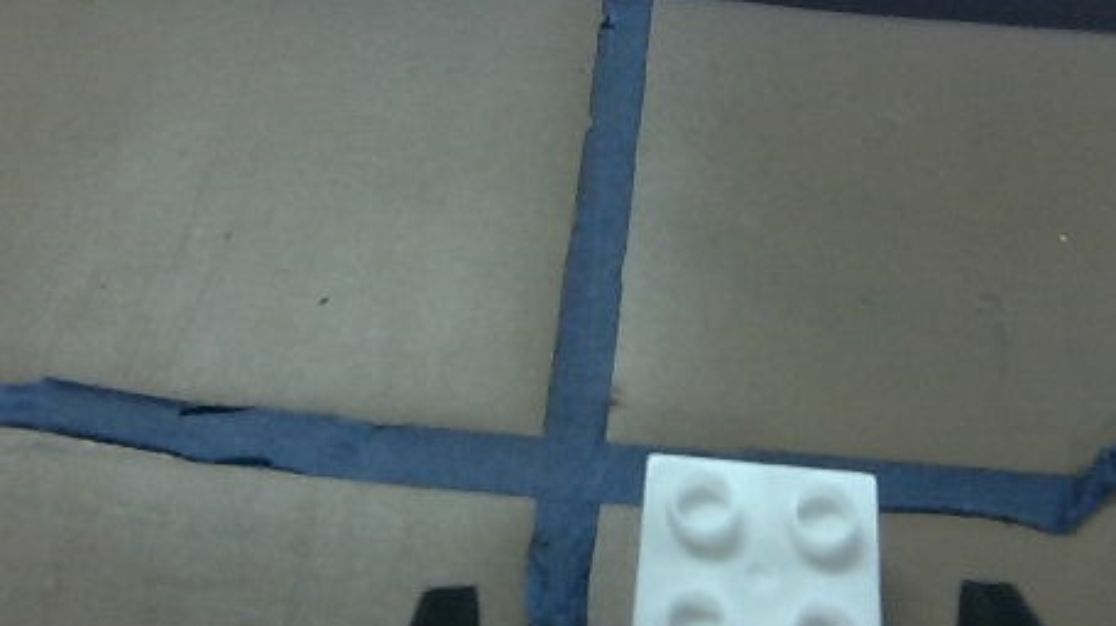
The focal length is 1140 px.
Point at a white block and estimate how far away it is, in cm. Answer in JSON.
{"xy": [759, 597], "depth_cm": 14.9}
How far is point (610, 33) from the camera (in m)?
0.232
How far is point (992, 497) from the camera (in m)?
0.178
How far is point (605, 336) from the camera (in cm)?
19.3
